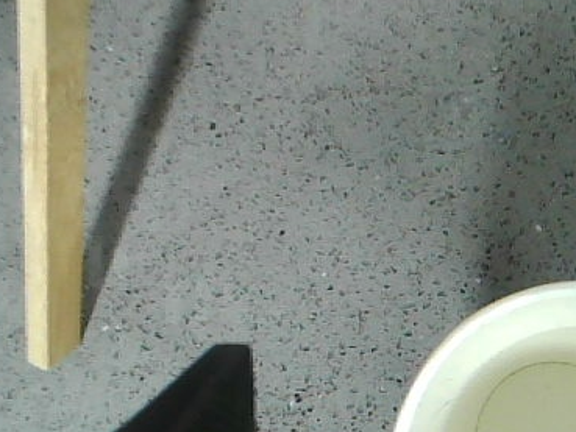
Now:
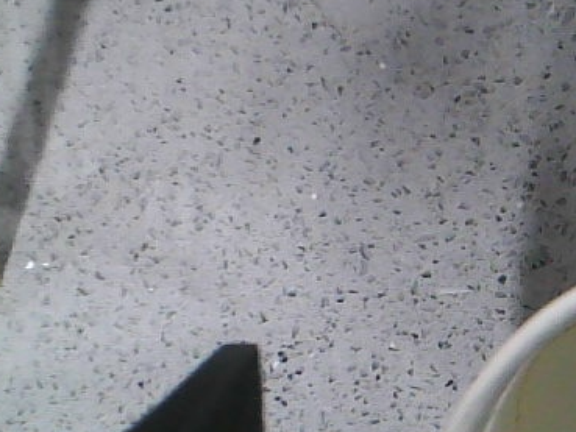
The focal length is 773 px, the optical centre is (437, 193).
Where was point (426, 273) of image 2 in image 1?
[408, 333]
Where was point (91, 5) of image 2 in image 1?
[160, 132]
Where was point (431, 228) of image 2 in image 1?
[412, 298]
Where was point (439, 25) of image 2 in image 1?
[419, 148]
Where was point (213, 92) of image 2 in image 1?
[250, 197]
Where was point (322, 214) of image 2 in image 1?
[330, 288]
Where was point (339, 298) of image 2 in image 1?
[342, 352]
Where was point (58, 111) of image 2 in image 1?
[132, 210]
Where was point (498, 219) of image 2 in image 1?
[462, 291]
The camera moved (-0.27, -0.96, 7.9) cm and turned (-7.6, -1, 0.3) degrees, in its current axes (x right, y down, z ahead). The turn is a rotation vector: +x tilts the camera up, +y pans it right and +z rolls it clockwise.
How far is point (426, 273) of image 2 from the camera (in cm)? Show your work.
In image 1: (408, 333)
Lens distortion: small
Without the rotation = (408, 333) rotated by (7.6, 1, -0.3) degrees = (422, 229)
Shift in y = 229 - 273 = -44 px
Pixels from centre = 229 - 193 = 36 px
Depth = (focal length * move down - pixels from centre * move ahead) / shift = (773 * (-0.96) - 36 * 7.9) / (-44) = (-742.08 - 284.4) / (-44) = -1026.48 / (-44) = 23.3 cm
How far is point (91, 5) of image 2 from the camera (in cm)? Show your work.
In image 1: (160, 132)
Lens distortion: small
Without the rotation = (160, 132) rotated by (7.6, 1, -0.3) degrees = (169, 29)
Shift in x = 169 - 91 = 78 px
Pixels from centre = 169 - 437 = -268 px
Depth = (focal length * move right - pixels from centre * move ahead) / shift = (773 * (-0.27) - (-268) * 7.9) / 78 = (-208.71 - (-2117.2)) / 78 = 1908.49 / 78 = 24.5 cm
